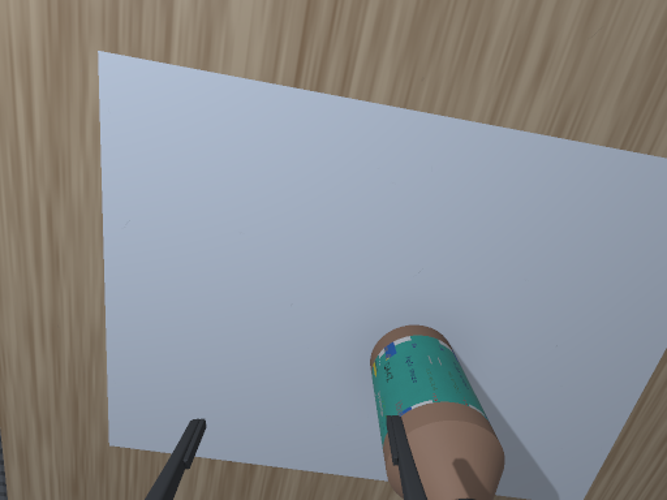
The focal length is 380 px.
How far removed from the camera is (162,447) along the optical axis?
1.102 ft

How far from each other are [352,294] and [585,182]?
0.583ft

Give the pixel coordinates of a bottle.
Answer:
(435, 416)

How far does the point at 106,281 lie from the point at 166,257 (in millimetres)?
51

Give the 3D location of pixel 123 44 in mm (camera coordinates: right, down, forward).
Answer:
(-127, -124, 231)

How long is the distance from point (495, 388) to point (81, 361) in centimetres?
33.8

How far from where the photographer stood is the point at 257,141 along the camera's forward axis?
0.249 meters

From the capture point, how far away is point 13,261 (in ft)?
0.911

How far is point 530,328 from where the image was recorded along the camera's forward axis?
297 millimetres

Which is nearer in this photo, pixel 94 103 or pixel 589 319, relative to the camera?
pixel 94 103

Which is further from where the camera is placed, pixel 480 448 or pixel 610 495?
pixel 610 495

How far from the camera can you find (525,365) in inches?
12.13

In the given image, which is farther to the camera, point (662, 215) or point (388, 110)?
point (662, 215)

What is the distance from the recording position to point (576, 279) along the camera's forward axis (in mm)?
283

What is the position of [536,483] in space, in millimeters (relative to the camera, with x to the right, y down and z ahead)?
(187, 216, 352)

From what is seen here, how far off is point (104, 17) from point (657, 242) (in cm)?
39.3

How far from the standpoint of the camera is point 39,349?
303mm

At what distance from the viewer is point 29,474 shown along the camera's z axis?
0.348 metres
